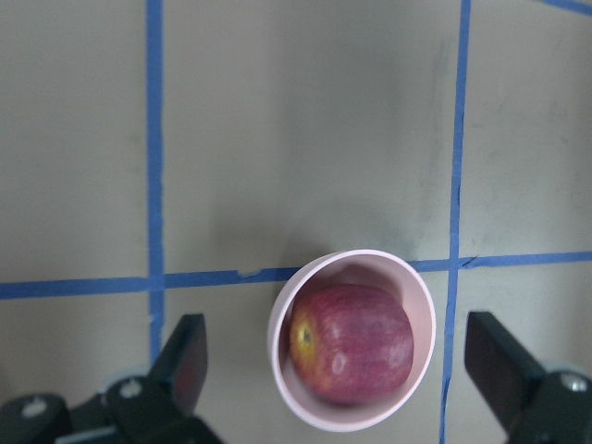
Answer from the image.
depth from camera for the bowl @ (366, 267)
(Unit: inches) 12.1 in
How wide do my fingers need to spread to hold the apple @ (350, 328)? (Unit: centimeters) 7.9 cm
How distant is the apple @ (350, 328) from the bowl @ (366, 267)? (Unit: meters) 0.056 m
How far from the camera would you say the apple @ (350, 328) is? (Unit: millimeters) 263 mm
